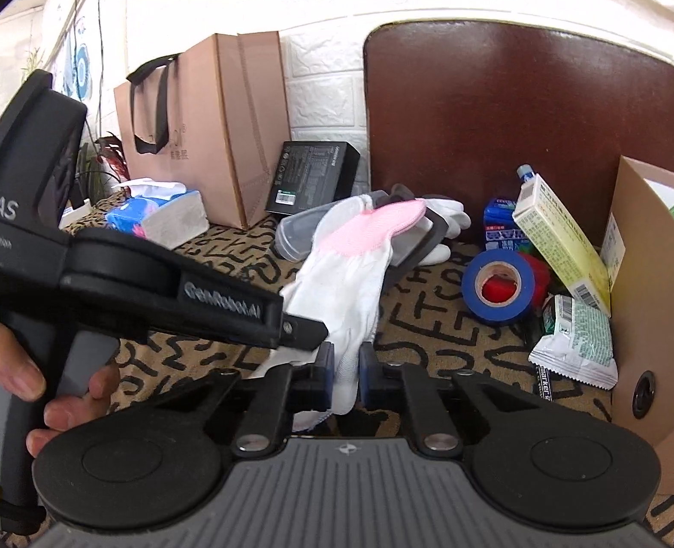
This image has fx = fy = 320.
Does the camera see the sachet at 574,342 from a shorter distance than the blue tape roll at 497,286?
Yes.
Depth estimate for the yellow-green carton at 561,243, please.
I'd say 18.8 cm.
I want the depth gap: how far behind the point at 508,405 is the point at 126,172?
That's about 51.0 cm.
